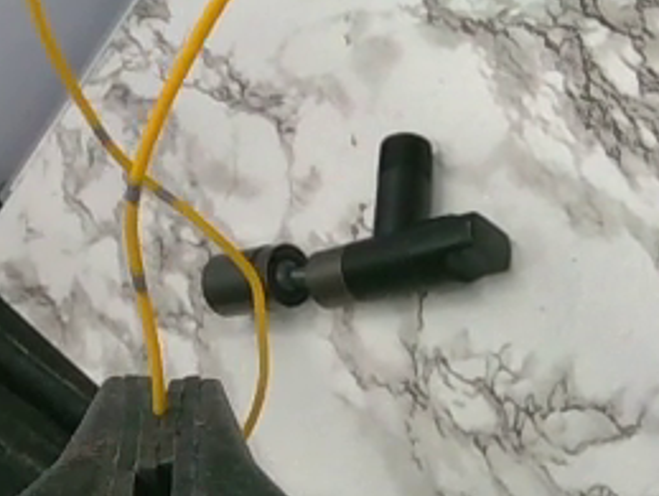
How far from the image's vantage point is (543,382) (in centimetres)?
33.7

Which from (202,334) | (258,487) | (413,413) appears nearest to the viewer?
(258,487)

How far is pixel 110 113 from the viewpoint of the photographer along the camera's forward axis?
1.832 feet

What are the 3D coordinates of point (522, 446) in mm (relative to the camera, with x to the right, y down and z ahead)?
(62, 65, 333)

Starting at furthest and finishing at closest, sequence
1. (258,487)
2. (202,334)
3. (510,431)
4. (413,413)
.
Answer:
(202,334)
(413,413)
(510,431)
(258,487)

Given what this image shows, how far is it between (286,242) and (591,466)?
0.553 feet

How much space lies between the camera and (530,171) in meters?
0.369

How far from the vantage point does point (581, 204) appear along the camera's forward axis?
13.84 inches

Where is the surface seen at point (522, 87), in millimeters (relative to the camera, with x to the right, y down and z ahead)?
(71, -60, 384)

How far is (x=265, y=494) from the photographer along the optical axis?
0.095m

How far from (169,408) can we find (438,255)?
239mm

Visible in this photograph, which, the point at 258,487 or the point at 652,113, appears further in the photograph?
the point at 652,113

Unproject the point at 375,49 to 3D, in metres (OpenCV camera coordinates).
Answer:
(0.019, -0.086, 0.441)

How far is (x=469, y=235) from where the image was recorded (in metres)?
0.346

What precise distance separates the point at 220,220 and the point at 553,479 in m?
0.206

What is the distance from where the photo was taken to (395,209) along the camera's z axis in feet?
1.236

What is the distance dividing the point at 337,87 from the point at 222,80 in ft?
0.262

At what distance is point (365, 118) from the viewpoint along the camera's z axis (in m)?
0.430

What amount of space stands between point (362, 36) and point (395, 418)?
175 mm

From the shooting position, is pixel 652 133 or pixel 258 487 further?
pixel 652 133

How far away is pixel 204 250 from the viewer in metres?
0.465

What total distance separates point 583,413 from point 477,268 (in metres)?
0.062

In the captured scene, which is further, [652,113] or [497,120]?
[497,120]
